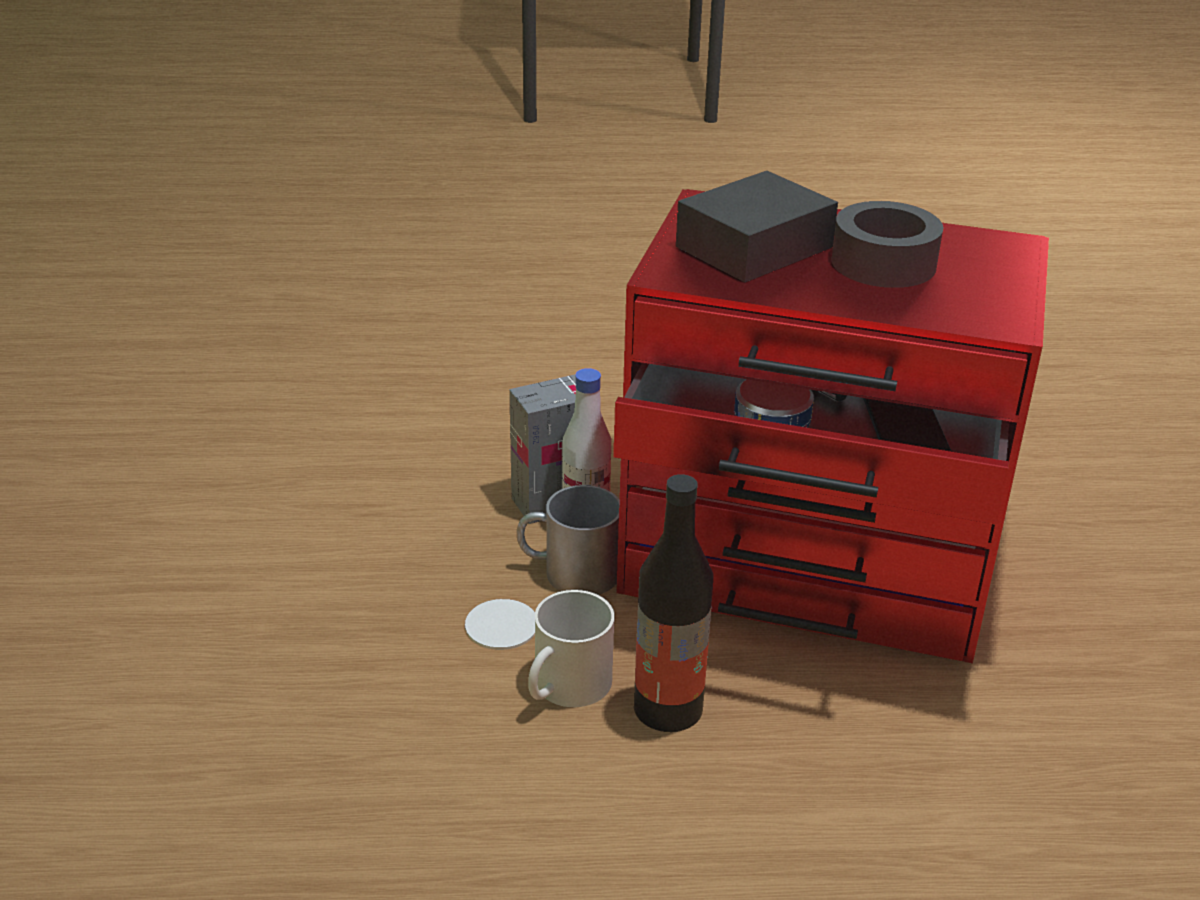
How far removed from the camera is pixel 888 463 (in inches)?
56.00

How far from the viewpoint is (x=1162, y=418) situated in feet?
6.798

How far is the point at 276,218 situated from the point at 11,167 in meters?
0.585

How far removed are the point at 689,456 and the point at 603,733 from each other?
1.028ft

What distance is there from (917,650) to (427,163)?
5.161 ft

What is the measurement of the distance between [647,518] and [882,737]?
354 mm

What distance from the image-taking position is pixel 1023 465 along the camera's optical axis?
1966mm

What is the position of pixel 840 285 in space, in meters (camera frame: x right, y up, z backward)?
(0.252, 0.173, -1.499)

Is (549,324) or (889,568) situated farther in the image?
(549,324)

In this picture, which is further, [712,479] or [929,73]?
[929,73]

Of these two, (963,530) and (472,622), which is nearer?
(963,530)

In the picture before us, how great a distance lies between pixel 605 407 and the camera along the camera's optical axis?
207.0 centimetres

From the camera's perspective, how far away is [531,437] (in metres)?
1.761

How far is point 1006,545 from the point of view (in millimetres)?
1816

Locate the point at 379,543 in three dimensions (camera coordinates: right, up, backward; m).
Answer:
(-0.277, -0.118, -1.796)

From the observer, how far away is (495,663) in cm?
161.7

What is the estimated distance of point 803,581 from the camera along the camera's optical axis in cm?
162.3
